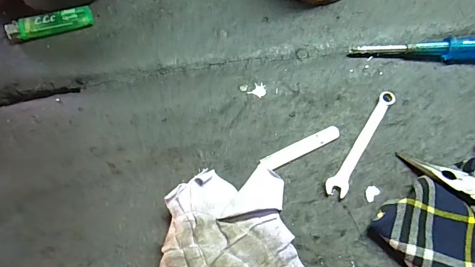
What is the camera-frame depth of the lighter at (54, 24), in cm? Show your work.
Opposite edges: (5, 33), (93, 15)
Physical size across the view ≈ 8.8 cm
Size in pixels = sqrt((93 - 5)^2 + (33 - 15)^2) = 90 px
Focal length ≈ 350 px
Depth = focal length * physical size / size in pixels = 350 * 8.8 / 90 = 34.2 cm
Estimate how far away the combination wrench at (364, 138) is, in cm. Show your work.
Opposite edges: (386, 91), (331, 194)
Physical size across the view ≈ 10.1 cm
Size in pixels = sqrt((386 - 331)^2 + (194 - 91)^2) = 117 px
Depth = focal length * physical size / size in pixels = 350 * 10.1 / 117 = 30.2 cm
